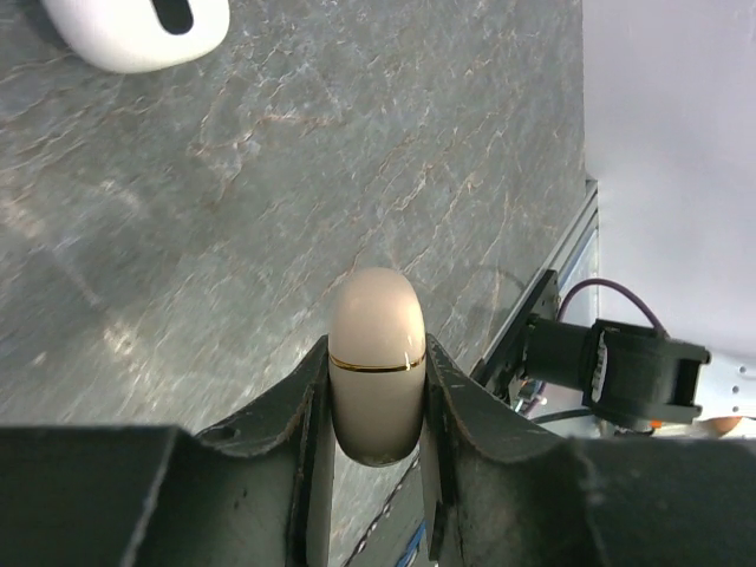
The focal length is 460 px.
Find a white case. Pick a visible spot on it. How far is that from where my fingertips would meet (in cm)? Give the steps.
Where the fingertips would meet: pixel (379, 344), depth ≈ 14.9 cm
White case: pixel (119, 36), depth ≈ 12.6 cm
Ahead = object depth - fingertip depth = 12.6 - 14.9 = -2.3 cm
Right of the fingertips ≈ -7.1 cm
Down from the fingertips ≈ -8.7 cm
Straight-line distance = √(ahead² + right² + down²) = √((-2.3)² + (-7.1)² + (-8.7)²) = 11.5 cm
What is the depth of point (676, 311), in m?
0.692
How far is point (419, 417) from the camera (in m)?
0.108
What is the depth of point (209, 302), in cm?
18.4
